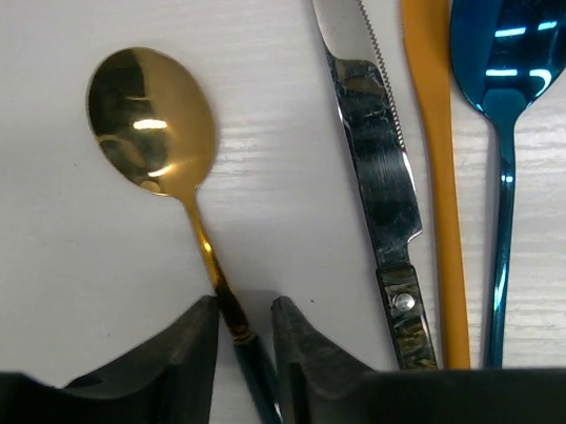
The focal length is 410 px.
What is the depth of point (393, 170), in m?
0.133
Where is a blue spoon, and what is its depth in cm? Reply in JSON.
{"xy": [513, 45], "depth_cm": 11.5}
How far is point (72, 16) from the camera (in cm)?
13.6
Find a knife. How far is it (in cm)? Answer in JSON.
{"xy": [366, 104], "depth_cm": 13.0}
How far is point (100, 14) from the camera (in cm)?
13.5
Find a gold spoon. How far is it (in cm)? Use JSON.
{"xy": [150, 119], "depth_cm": 13.2}
